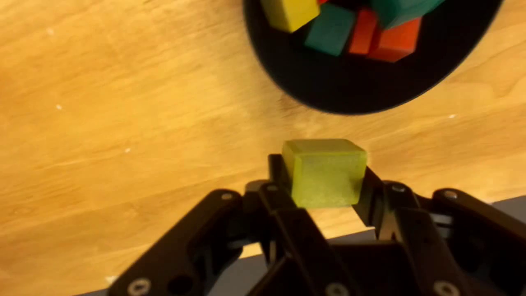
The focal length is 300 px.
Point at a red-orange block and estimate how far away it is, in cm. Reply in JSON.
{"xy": [393, 44], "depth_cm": 22.6}
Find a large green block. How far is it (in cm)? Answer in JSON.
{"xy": [389, 17], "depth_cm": 20.6}
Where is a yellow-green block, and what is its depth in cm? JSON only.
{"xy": [289, 13], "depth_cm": 21.5}
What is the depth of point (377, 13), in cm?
21.9
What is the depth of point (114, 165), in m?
0.345
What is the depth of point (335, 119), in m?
0.317
